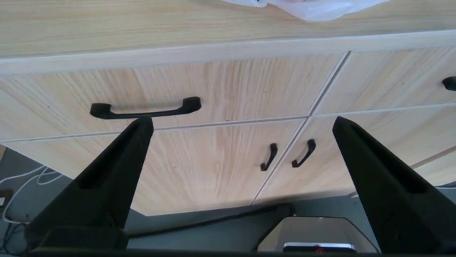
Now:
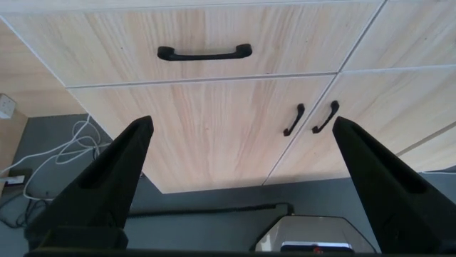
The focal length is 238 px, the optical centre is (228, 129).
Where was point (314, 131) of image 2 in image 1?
[294, 165]
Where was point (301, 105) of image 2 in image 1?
[274, 144]
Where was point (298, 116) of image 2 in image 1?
[273, 153]
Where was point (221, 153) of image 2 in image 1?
[198, 185]
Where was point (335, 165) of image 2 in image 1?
[325, 186]
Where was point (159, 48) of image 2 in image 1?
[93, 105]
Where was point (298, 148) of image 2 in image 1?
[280, 177]
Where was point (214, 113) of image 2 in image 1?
[178, 154]
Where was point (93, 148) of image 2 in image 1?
hidden
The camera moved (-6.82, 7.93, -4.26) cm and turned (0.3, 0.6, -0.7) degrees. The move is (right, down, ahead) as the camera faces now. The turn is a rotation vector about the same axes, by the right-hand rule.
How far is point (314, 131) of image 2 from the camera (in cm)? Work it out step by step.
Same point in image 1: (294, 165)
Lens distortion: small
Without the rotation = (294, 165) rotated by (-0.3, -0.6, 0.7) degrees = (291, 167)
Parallax in y = 167 - 131 = 36 px
Pixels from centre = 167 - 129 = 38 px
Depth = (focal length * move down - pixels from centre * move ahead) / parallax = (238 * 7.93 - 38 * (-4.26)) / 36 = (1887.34 - (-161.88)) / 36 = 2049.22 / 36 = 56.9 cm
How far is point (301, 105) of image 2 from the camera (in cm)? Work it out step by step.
Same point in image 1: (274, 144)
Lens distortion: small
Without the rotation = (274, 144) rotated by (-0.3, -0.6, 0.7) degrees = (271, 146)
Parallax in y = 146 - 105 = 41 px
Pixels from centre = 146 - 129 = 17 px
Depth = (focal length * move down - pixels from centre * move ahead) / parallax = (238 * 7.93 - 17 * (-4.26)) / 41 = (1887.34 - (-72.42)) / 41 = 1959.76 / 41 = 47.8 cm
